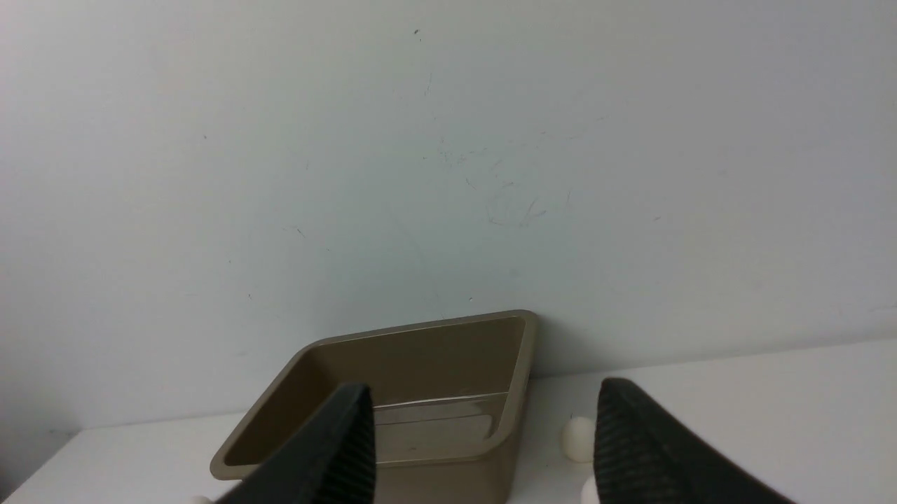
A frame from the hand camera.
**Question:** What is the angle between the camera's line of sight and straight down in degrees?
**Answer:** 69 deg.

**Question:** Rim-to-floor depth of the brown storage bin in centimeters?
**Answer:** 9 cm.

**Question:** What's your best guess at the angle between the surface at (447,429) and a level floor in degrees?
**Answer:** 1 deg.

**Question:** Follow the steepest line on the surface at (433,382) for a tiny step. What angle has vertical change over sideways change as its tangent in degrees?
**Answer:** 82 deg.

